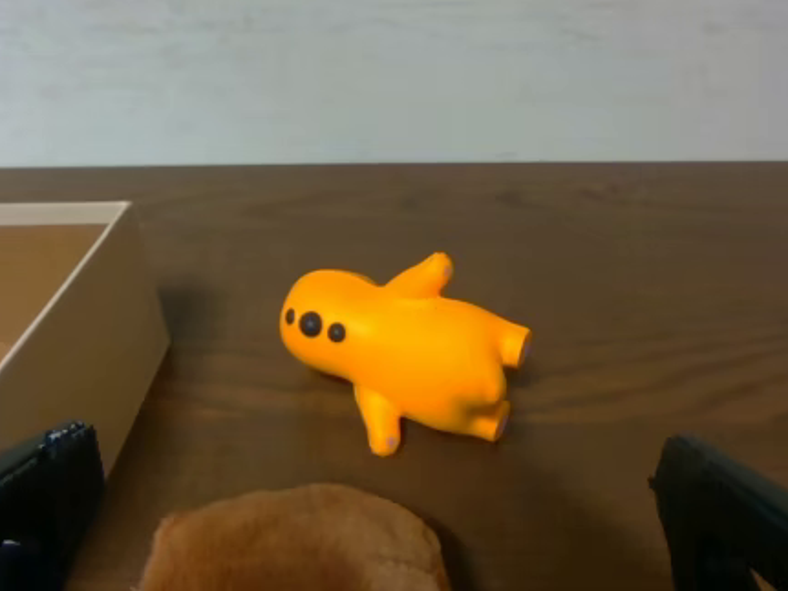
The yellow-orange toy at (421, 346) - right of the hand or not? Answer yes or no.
yes

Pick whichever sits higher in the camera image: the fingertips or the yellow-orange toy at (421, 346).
the yellow-orange toy at (421, 346)

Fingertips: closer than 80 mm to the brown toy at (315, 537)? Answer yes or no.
no

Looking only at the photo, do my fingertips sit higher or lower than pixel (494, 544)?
higher

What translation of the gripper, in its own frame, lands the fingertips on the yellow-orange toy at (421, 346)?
22 mm right / 88 mm down / 174 mm forward

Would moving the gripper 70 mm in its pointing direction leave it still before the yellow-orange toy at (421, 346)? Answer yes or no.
yes

